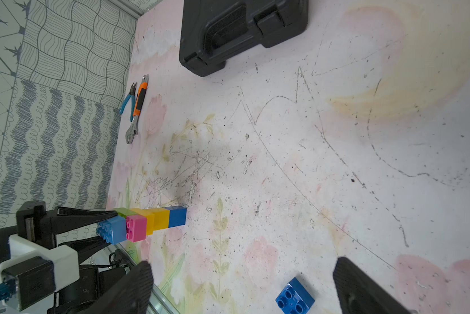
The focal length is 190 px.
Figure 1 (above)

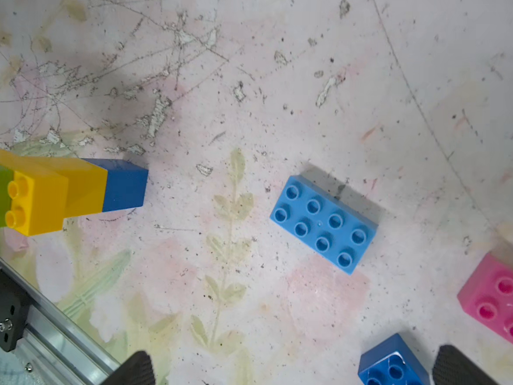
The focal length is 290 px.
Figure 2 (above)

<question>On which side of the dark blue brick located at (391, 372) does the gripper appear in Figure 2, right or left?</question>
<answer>left</answer>
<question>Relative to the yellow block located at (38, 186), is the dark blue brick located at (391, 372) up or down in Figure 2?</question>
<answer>down</answer>
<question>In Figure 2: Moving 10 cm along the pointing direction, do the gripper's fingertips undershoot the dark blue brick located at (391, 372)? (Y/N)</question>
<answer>N</answer>
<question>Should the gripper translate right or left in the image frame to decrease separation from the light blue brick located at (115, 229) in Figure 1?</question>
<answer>left</answer>
